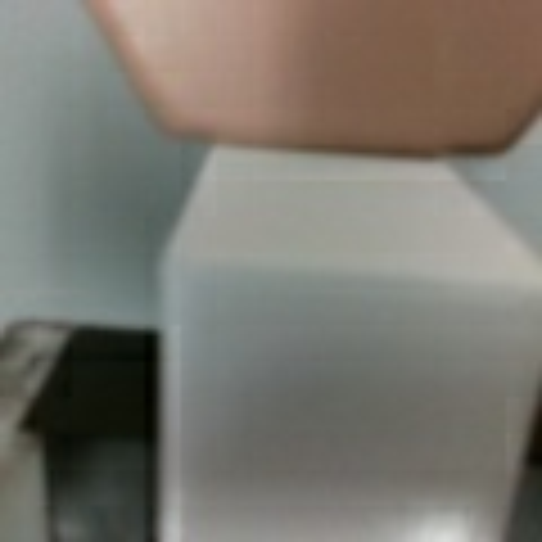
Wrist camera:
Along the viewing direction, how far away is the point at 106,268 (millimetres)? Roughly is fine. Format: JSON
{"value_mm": 180}

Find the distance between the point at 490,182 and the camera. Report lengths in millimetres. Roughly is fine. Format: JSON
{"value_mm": 168}

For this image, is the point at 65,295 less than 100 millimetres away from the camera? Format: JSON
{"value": false}

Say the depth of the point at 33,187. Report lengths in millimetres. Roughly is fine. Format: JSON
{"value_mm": 171}

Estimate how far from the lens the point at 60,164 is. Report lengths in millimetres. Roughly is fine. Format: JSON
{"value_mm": 168}

